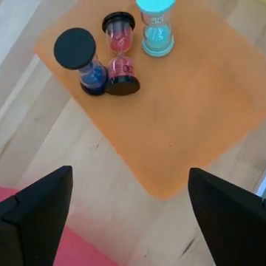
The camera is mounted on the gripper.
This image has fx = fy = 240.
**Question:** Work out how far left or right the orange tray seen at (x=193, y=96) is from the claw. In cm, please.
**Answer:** Right: 10.4 cm.

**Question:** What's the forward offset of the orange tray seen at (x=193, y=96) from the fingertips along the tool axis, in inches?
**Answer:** About 8.7 in.

